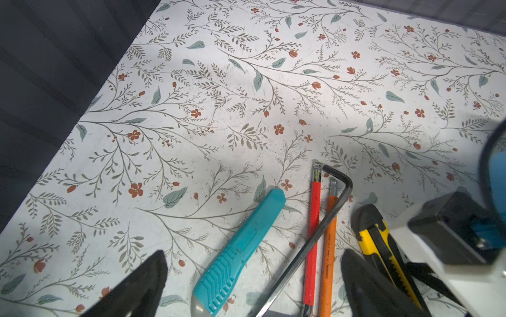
**To shift the view from the thin screwdriver at 310,280 toward the blue handle at 213,288, should the camera pan right or left?
a: right
b: left**
b

**If the blue handle at 213,288 rolls and bumps the thin screwdriver at 310,280, does the thin screwdriver at 310,280 get pushed left or right as the camera sees it?
a: left
b: right**
b

